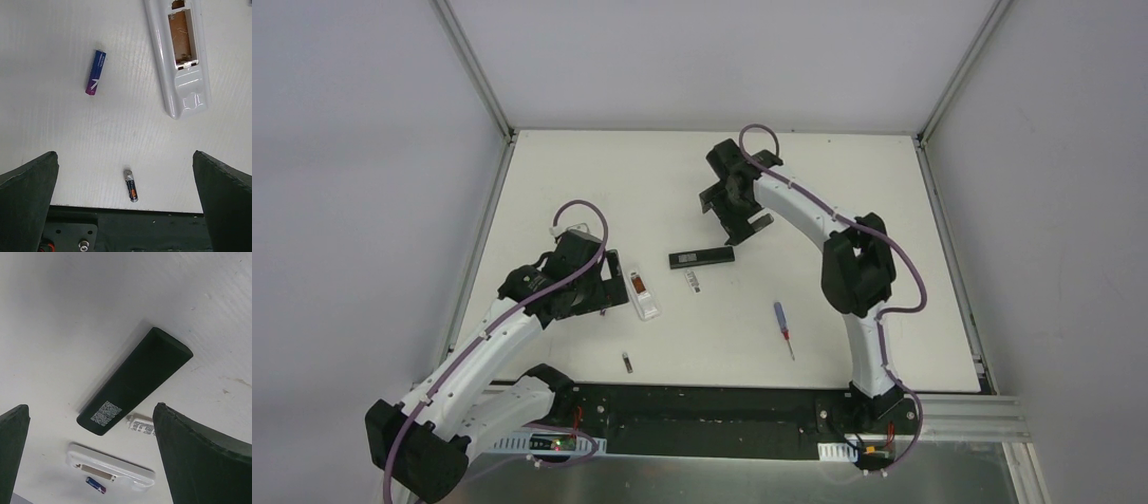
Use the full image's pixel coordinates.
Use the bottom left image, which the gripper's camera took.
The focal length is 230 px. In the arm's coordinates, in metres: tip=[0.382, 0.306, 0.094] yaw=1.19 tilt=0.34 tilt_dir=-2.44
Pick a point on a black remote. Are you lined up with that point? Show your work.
Black remote: at (138, 378)
Spot straight below the gripper: (117, 347)
Offset right in the picture ~ 0.022 m
Offset up in the picture ~ -0.021 m
Picture right, in the arm's axes = (cos(yaw), sin(yaw)) = (cos(1.19), sin(1.19)) = (0.372, 0.928)
Picture up, in the arm's axes = (-sin(yaw), cos(yaw)) = (-0.928, 0.372)
Move = offset right * picture right + offset up * picture up = 0.022 * (0.372, 0.928) + (-0.021) * (-0.928, 0.372) = (0.028, 0.013) m
Goal = tip + move = (0.382, 0.306) + (0.028, 0.013) = (0.410, 0.319) m
Length of the move = sqrt(0.028**2 + 0.013**2) = 0.031 m
Lined up (within 0.02 m)? 0.031 >= 0.02, so no
